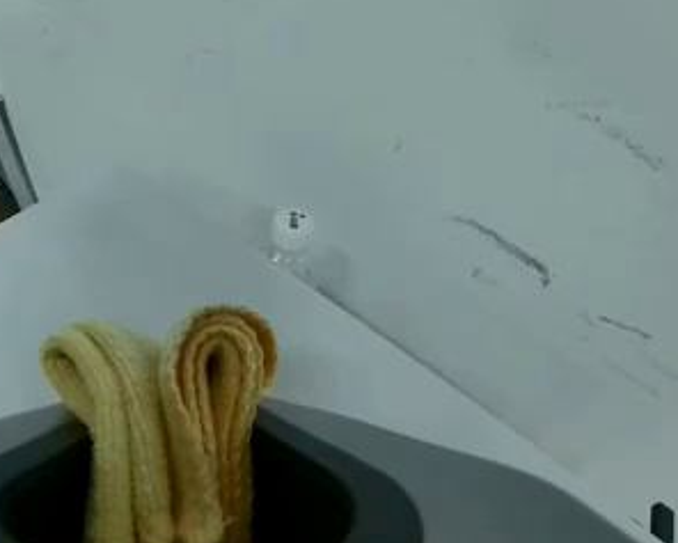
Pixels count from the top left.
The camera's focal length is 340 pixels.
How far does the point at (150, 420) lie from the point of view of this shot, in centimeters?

6.6

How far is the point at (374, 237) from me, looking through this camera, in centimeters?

30.4

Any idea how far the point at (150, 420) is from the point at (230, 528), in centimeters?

3.6

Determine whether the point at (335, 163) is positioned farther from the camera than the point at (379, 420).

Yes.

